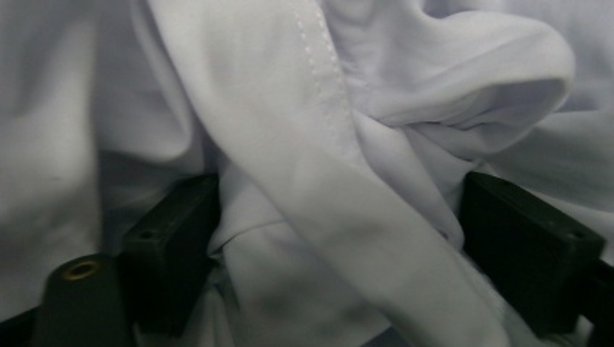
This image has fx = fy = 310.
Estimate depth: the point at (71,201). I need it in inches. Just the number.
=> 2.9
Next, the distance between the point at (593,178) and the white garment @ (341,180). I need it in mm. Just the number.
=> 74
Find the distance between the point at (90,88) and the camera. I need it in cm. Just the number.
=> 7.4
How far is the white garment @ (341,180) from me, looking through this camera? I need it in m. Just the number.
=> 0.071
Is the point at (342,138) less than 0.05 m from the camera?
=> Nope.
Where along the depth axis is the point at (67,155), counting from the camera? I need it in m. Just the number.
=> 0.072
